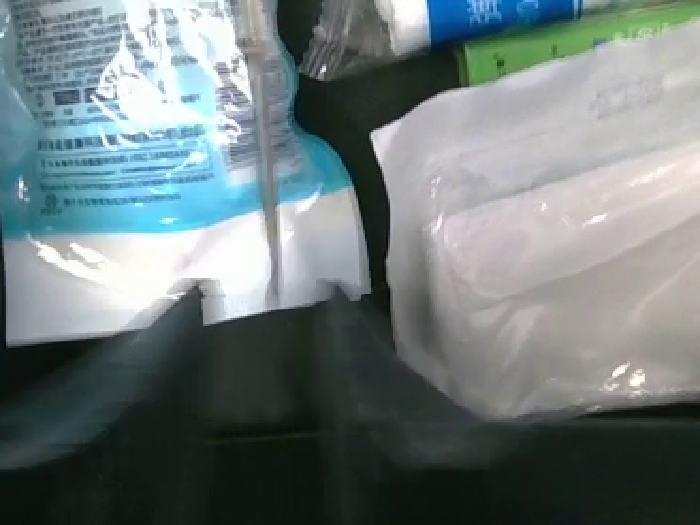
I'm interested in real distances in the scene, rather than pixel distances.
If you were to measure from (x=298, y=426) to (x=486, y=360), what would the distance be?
0.068 metres

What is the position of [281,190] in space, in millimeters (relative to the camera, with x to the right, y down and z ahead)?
(-17, -18, 182)

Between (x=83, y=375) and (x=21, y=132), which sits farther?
(x=21, y=132)

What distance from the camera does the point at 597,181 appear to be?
0.176 m

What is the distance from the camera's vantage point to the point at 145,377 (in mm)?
93

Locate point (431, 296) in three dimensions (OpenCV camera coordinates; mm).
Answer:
(20, 8, 184)

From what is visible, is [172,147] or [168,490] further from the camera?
[172,147]

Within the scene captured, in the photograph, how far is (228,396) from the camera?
0.740 feet

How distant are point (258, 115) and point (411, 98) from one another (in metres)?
0.044

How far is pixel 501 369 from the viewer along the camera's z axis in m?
0.193

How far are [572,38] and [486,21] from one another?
0.024m

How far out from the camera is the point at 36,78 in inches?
6.76

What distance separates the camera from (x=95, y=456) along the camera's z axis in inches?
2.62

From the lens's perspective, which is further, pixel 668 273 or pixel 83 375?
pixel 668 273

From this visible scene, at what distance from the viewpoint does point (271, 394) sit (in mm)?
225

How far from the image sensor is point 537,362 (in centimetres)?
19.3

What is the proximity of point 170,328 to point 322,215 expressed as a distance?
76mm

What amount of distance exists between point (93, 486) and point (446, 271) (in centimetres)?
12.5

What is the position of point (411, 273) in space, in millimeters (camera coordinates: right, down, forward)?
(14, 2, 182)

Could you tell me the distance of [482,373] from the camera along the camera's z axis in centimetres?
19.3

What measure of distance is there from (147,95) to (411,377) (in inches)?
4.11

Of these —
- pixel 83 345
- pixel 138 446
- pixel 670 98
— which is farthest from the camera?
pixel 83 345

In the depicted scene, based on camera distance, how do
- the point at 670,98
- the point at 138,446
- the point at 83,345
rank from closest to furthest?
the point at 138,446 → the point at 670,98 → the point at 83,345
